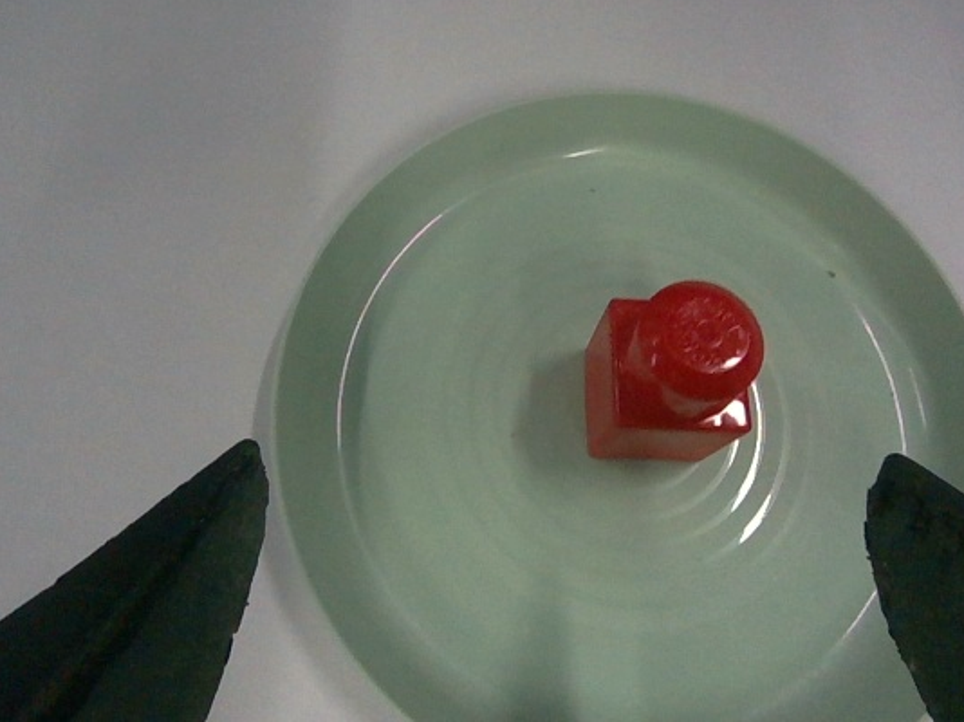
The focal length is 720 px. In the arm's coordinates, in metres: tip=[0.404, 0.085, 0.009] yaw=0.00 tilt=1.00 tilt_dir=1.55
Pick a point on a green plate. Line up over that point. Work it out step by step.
Green plate: pixel (455, 576)
Going straight down, the gripper lands at: (528, 551)
Offset right in the picture ~ -0.018 m
Offset up in the picture ~ -0.006 m
Picture right, in the arm's axes = (cos(yaw), sin(yaw)) = (cos(0.00), sin(0.00)) = (1.000, 0.000)
Picture up, in the arm's axes = (-sin(yaw), cos(yaw)) = (0.000, 1.000)
Move = offset right * picture right + offset up * picture up = -0.018 * (1.000, 0.000) + (-0.006) * (0.000, 1.000) = (-0.018, -0.006) m
Goal = tip + move = (0.404, 0.085) + (-0.018, -0.006) = (0.386, 0.079) m
Length of the move = sqrt((-0.018)**2 + (-0.006)**2) = 0.019 m
Lined up before the move (within 0.02 m)? 0.019 < 0.02, so yes
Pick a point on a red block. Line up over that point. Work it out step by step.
Red block: pixel (670, 376)
Going straight down, the gripper lands at: (528, 551)
Offset right in the picture ~ 0.026 m
Offset up in the picture ~ 0.028 m
Picture right, in the arm's axes = (cos(yaw), sin(yaw)) = (cos(0.00), sin(0.00)) = (1.000, 0.000)
Picture up, in the arm's axes = (-sin(yaw), cos(yaw)) = (0.000, 1.000)
Move = offset right * picture right + offset up * picture up = 0.026 * (1.000, 0.000) + 0.028 * (0.000, 1.000) = (0.026, 0.028) m
Goal = tip + move = (0.404, 0.085) + (0.026, 0.028) = (0.430, 0.113) m
Length of the move = sqrt(0.026**2 + 0.028**2) = 0.038 m
Lined up before the move (within 0.02 m)? 0.038 >= 0.02, so no
